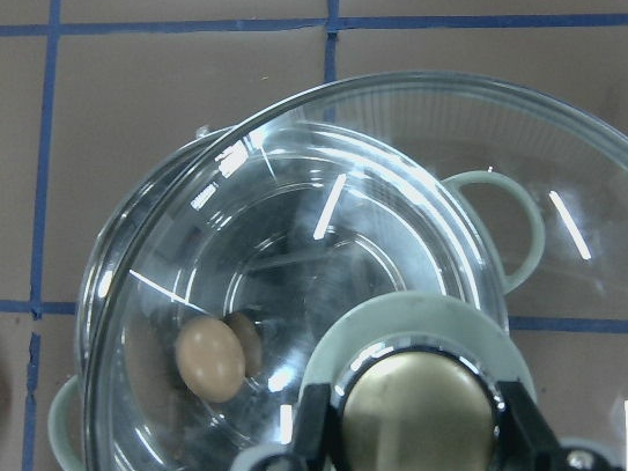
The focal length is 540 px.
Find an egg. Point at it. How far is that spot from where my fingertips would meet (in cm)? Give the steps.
Where the fingertips would meet: pixel (412, 412), depth ≈ 16.0 cm
Egg: pixel (209, 357), depth ≈ 28.5 cm
Ahead = object depth − fingertip depth = 28.5 − 16.0 = 12.5 cm
Right of the fingertips ≈ -9.8 cm
Down from the fingertips ≈ 1.6 cm
Distance = √(ahead² + right² + down²) = √(12.5² + (-9.8)² + 1.6²) = 16.0 cm
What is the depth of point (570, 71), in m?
0.419
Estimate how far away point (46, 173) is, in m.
0.453
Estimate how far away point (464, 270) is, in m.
0.289
